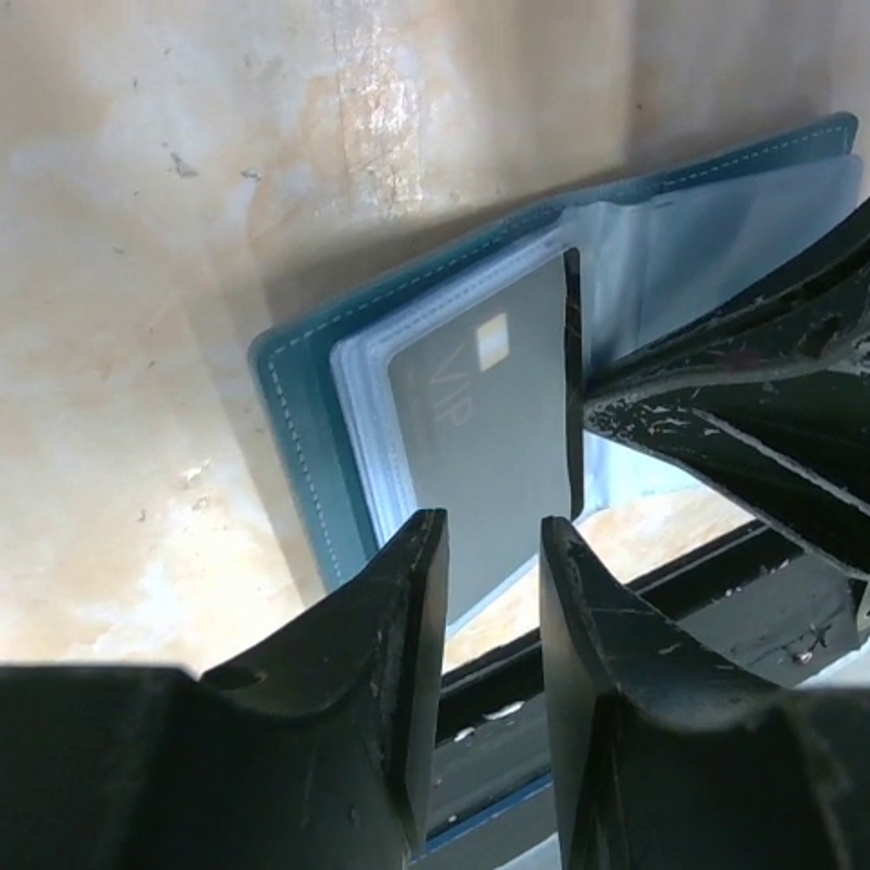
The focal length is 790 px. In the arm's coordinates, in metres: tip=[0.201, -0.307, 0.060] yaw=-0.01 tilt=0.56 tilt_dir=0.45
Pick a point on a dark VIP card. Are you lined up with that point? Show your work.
Dark VIP card: pixel (483, 379)
Spot straight below the gripper: (421, 454)
Offset right in the picture: about 0.017 m
Offset up in the picture: about 0.012 m
Picture right, in the arm's axes = (cos(yaw), sin(yaw)) = (cos(-0.01), sin(-0.01)) = (1.000, -0.010)
Picture up, in the arm's axes = (-sin(yaw), cos(yaw)) = (0.010, 1.000)
Move = offset right * picture right + offset up * picture up = 0.017 * (1.000, -0.010) + 0.012 * (0.010, 1.000) = (0.017, 0.012) m
New position = tip + move = (0.201, -0.307) + (0.017, 0.012) = (0.218, -0.295) m
Distance to move = sqrt(0.017^2 + 0.012^2) = 0.021 m
Lined up (within 0.02 m)? 0.021 >= 0.02, so no
